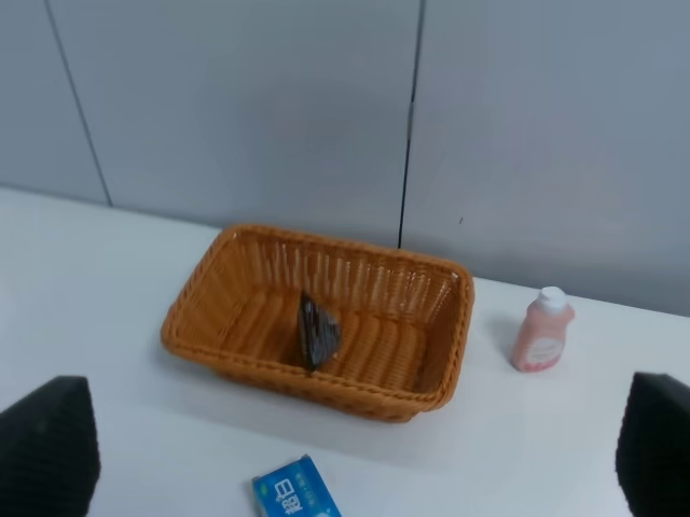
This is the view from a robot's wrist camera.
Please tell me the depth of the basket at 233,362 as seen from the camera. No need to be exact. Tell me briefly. 24 inches.
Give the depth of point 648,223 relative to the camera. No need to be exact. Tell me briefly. About 28 inches.
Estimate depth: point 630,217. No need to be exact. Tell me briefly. Its depth is about 28 inches.
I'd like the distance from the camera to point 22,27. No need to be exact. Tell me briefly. Point 22,27 sits about 29 inches away.
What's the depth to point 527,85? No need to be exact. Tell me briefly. Around 25 inches.
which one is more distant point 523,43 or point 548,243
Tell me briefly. The more distant is point 548,243.
